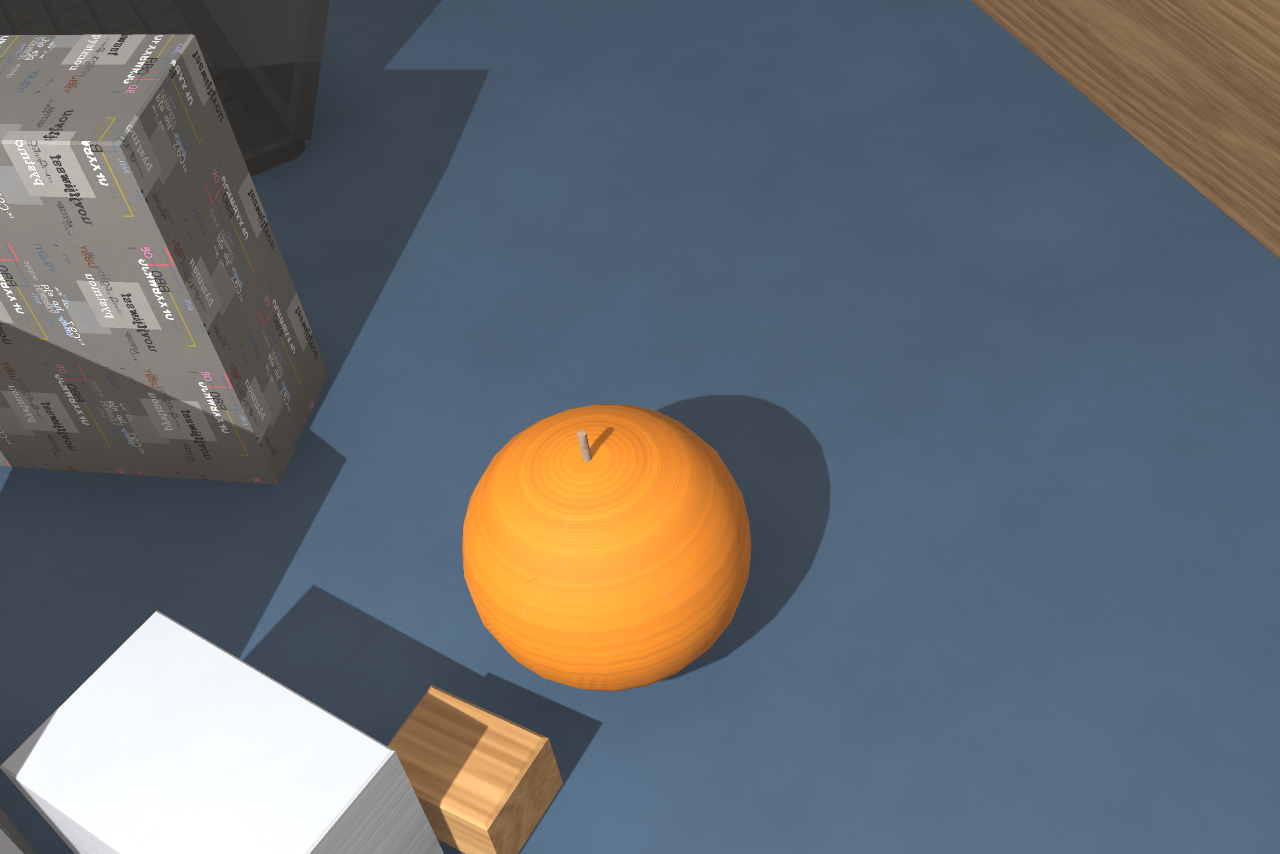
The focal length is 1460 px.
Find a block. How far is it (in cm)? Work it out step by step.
Location: (476, 773)
Edges: (394, 737), (542, 814)
Apparent span = √((542 − 394)² + (814 − 737)²) = 167 px
Actual span ≈ 4.6 cm
Depth = focal length × actual span ÷ apparent span = 1460 × 4.6 ÷ 167 = 40.2 cm
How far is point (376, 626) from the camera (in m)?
0.46
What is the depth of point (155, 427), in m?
0.50
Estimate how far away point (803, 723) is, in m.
0.42
